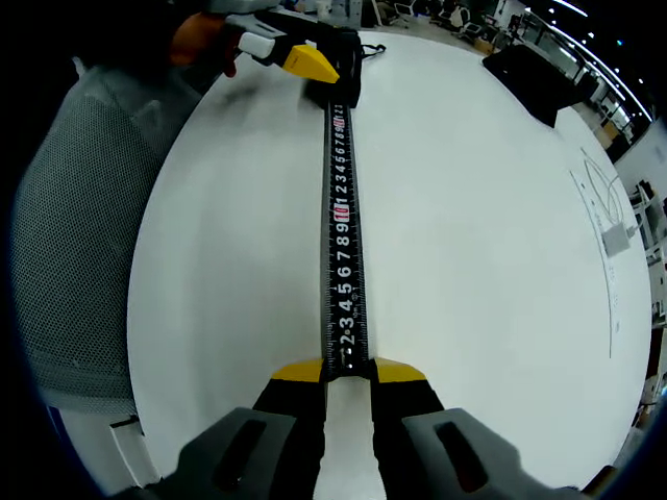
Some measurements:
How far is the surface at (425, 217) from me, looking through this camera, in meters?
0.156 m
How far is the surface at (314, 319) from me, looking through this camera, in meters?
0.134 m
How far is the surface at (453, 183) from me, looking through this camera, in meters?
0.166 m
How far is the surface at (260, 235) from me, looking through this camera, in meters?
0.152 m
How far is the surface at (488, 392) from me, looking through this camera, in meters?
0.115 m
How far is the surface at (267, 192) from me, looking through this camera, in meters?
0.163 m
